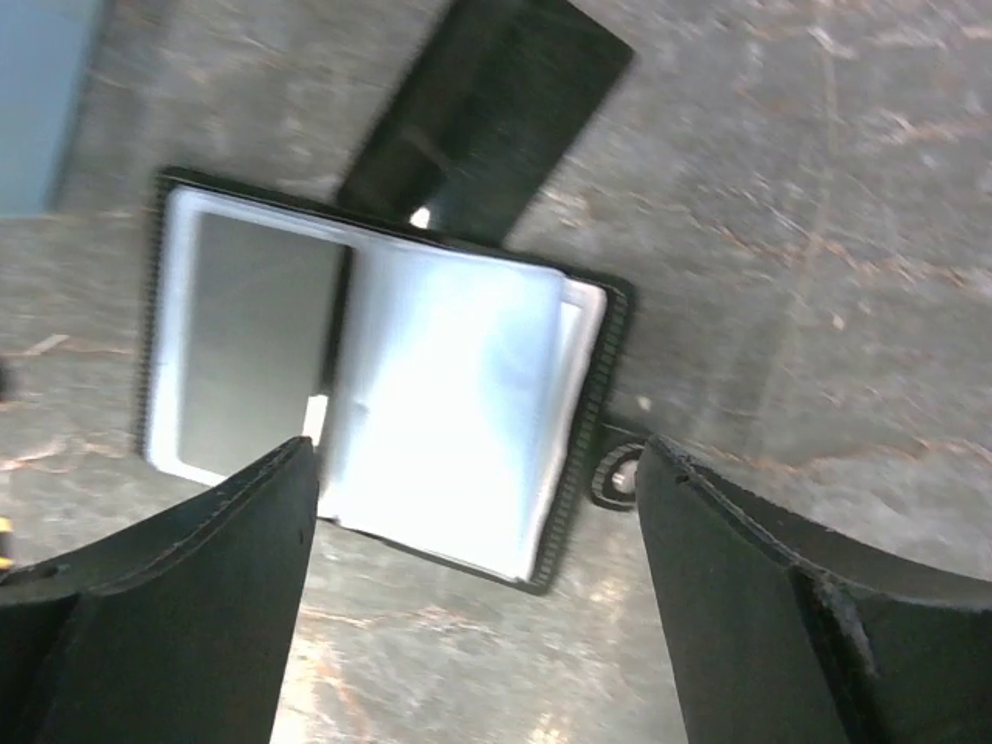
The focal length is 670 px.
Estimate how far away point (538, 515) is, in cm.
21.5
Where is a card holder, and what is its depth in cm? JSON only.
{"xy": [434, 337], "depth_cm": 21.0}
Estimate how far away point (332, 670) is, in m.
0.25
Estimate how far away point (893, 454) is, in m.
0.19
